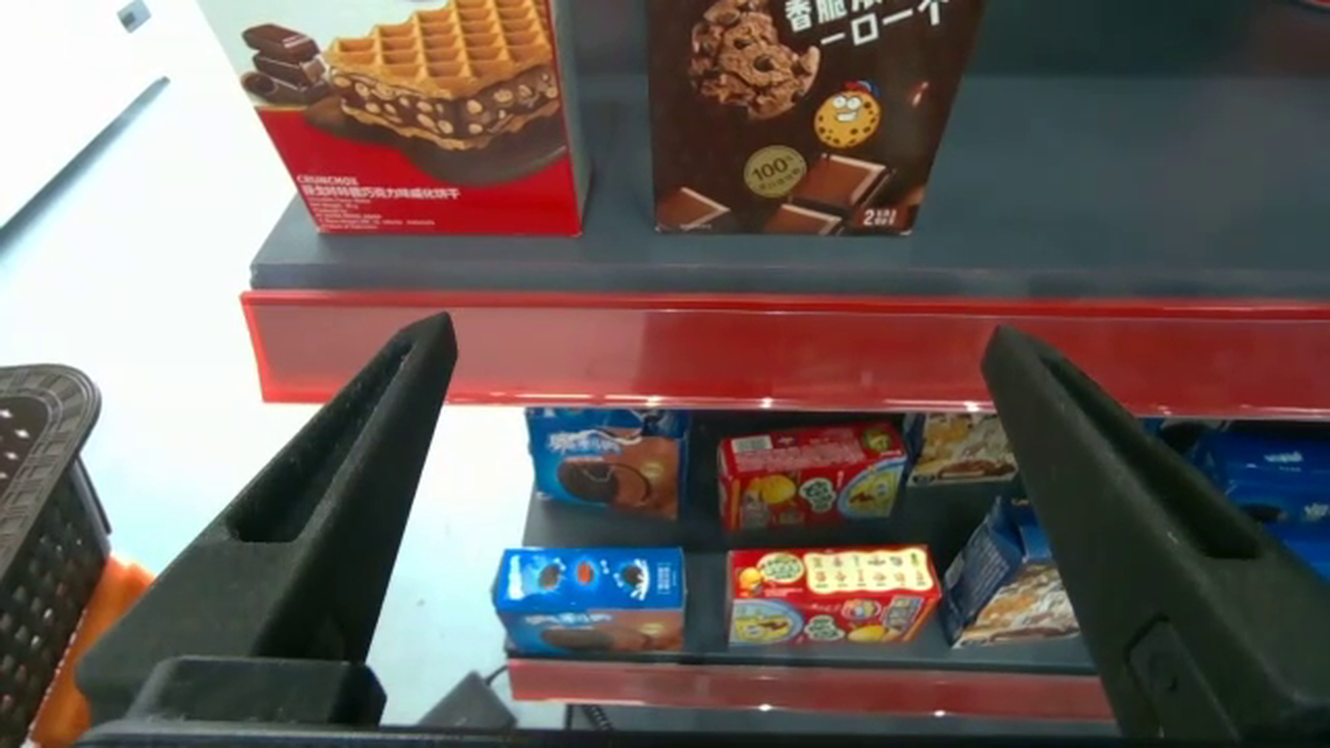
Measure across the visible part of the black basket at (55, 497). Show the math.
Real span ≈ 12.9 cm
Edge pixels: (55, 364), (55, 674)
Span in the image = 674 − 364 = 310 px
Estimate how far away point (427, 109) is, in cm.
20.5
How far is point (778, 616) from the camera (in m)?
0.494
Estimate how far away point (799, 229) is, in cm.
23.7
